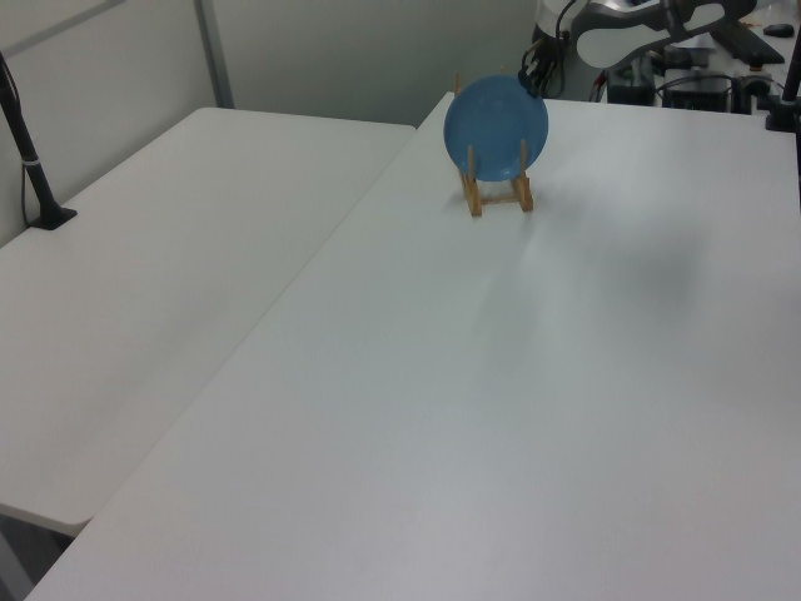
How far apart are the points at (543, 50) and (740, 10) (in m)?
0.36
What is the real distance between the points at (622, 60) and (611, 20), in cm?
6.3
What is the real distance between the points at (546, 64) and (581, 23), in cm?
22.1
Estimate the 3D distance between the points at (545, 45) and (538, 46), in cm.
1.5
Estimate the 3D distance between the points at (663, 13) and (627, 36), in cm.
6.0
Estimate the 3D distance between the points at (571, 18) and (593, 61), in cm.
12.1
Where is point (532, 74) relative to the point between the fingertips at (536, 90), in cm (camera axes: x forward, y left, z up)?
-9.8, 2.4, 0.1
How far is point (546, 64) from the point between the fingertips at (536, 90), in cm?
10.4
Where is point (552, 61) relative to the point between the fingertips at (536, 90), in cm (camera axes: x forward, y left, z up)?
-10.6, -0.9, 2.0
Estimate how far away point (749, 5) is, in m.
0.96
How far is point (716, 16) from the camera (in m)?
0.99
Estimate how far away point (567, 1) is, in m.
1.16
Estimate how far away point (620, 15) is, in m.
1.05
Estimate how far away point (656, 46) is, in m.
1.06
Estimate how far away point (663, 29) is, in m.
1.03
